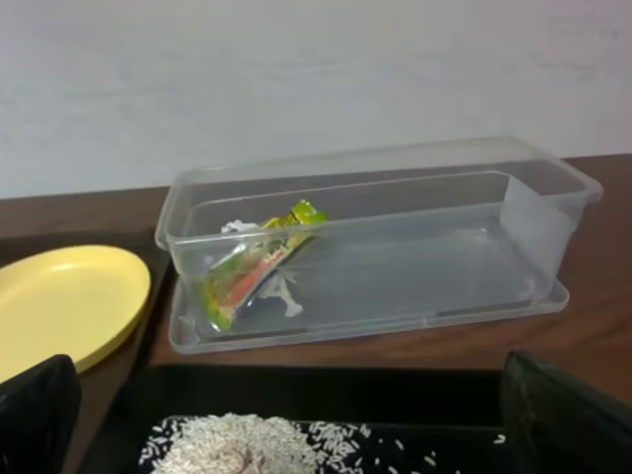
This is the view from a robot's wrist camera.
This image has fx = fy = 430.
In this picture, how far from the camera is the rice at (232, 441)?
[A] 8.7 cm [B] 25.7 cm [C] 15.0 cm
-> [B] 25.7 cm
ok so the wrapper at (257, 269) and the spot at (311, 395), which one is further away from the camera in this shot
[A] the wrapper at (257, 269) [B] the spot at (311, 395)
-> [A] the wrapper at (257, 269)
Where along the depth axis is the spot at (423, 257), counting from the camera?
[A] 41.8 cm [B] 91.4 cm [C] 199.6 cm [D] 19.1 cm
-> [A] 41.8 cm
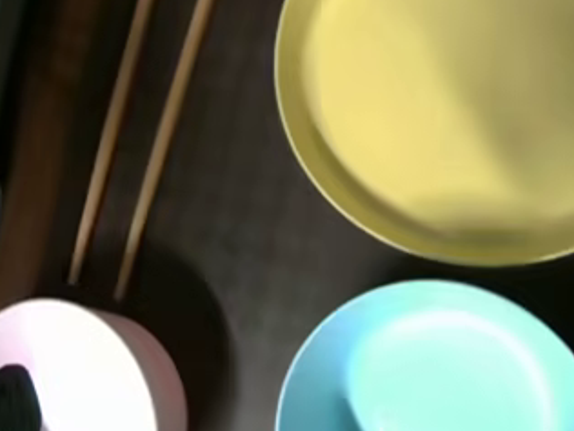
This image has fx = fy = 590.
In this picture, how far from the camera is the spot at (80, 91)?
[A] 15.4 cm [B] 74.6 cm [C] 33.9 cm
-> [C] 33.9 cm
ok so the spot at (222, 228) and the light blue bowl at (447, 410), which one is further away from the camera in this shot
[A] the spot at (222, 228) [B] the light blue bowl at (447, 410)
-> [A] the spot at (222, 228)
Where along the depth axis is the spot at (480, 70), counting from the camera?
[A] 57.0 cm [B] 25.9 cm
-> [B] 25.9 cm
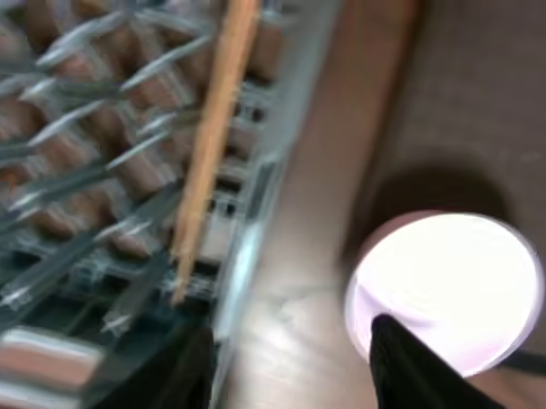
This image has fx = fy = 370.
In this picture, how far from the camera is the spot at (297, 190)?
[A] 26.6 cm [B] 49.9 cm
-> [A] 26.6 cm
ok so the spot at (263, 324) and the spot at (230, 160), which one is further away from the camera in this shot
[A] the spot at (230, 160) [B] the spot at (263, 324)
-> [B] the spot at (263, 324)
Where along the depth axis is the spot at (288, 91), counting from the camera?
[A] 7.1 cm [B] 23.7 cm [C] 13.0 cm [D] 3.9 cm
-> [B] 23.7 cm
